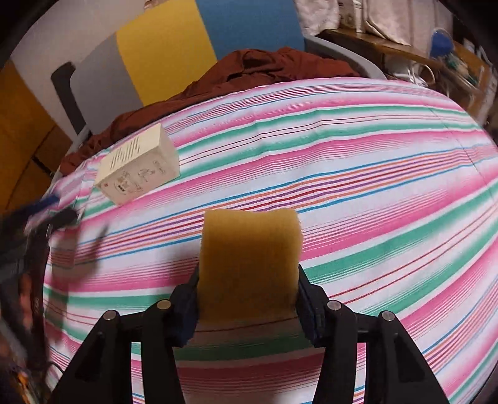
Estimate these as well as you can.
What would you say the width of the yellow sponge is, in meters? 0.052
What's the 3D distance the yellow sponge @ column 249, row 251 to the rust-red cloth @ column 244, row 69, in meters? 0.450
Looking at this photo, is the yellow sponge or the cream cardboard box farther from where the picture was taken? cream cardboard box
